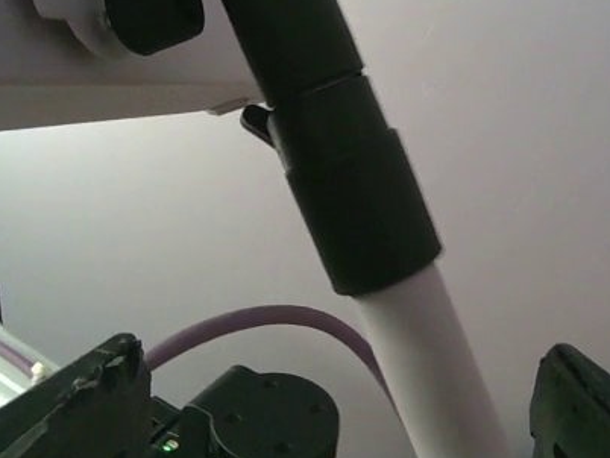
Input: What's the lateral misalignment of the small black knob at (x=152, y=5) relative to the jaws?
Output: 38 millimeters to the left
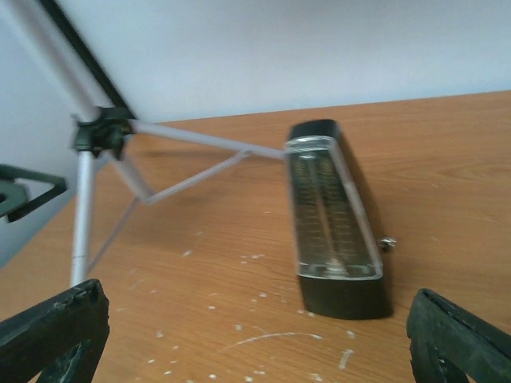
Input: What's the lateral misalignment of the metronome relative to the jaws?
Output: 71 millimeters to the right
